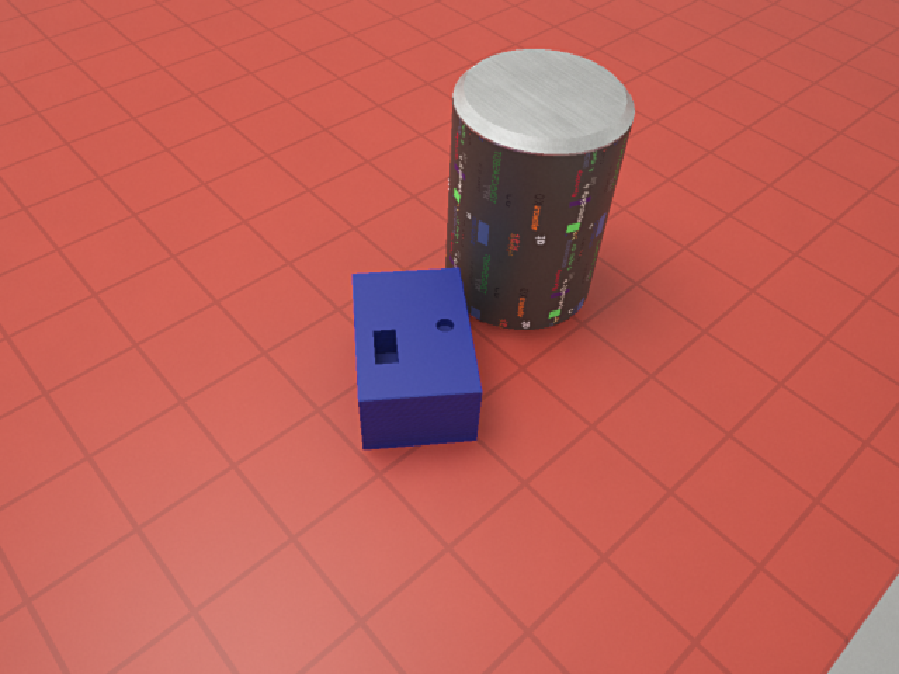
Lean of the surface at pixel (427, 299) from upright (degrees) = 90
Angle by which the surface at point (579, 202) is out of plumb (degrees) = 0
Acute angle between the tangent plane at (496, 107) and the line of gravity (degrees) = 90
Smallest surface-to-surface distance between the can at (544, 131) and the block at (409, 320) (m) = 0.004
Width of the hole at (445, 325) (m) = 0.008
